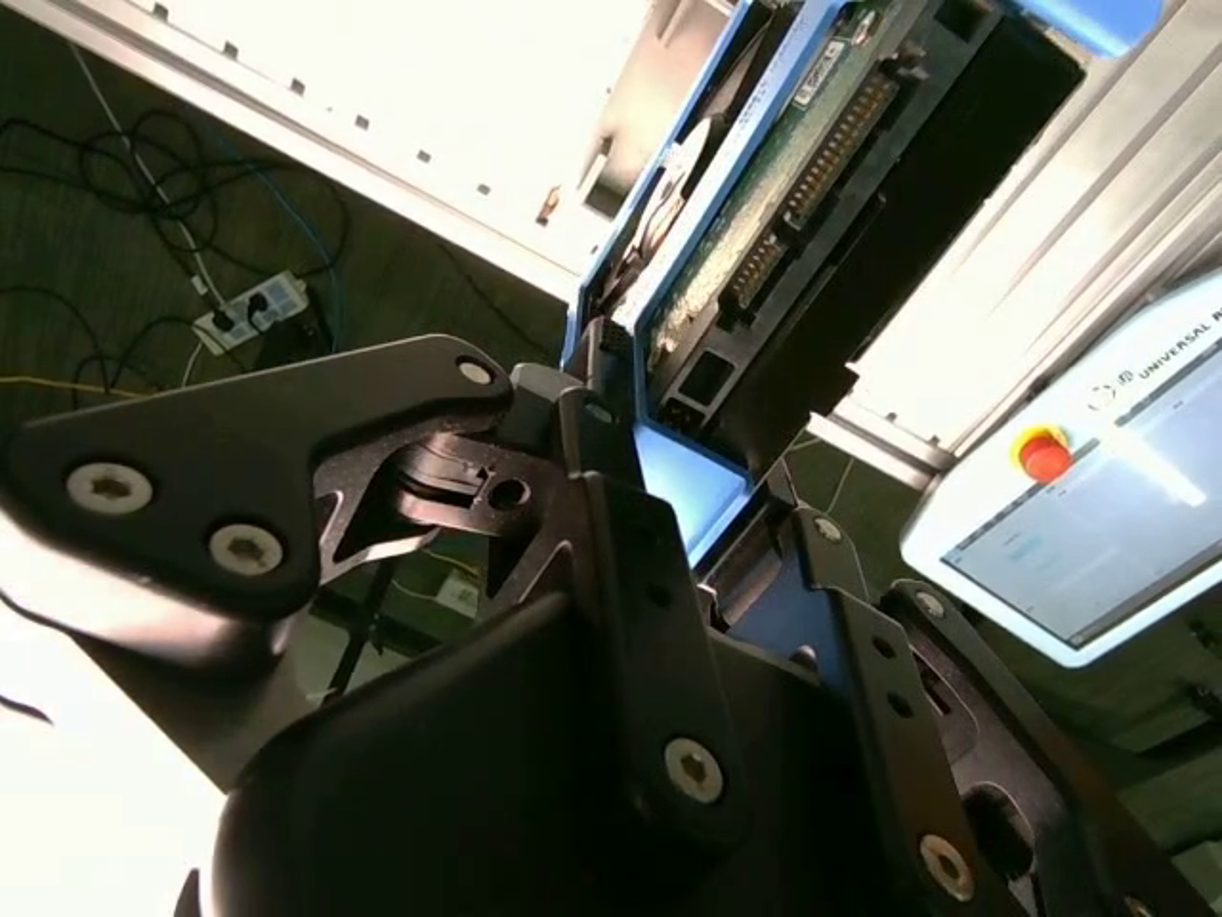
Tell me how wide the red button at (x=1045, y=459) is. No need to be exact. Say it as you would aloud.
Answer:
One inch
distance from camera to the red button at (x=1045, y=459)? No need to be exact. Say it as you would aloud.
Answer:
Nineteen inches
